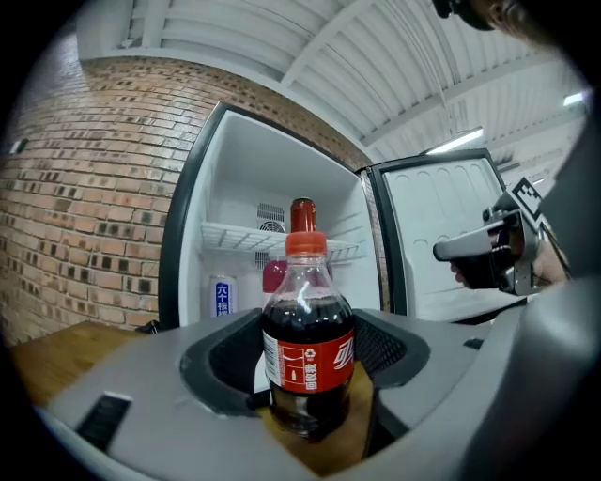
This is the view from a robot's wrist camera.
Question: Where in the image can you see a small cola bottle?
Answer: (309, 352)

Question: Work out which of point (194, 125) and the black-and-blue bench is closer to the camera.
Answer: black-and-blue bench not found

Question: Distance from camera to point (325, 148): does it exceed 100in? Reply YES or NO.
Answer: NO

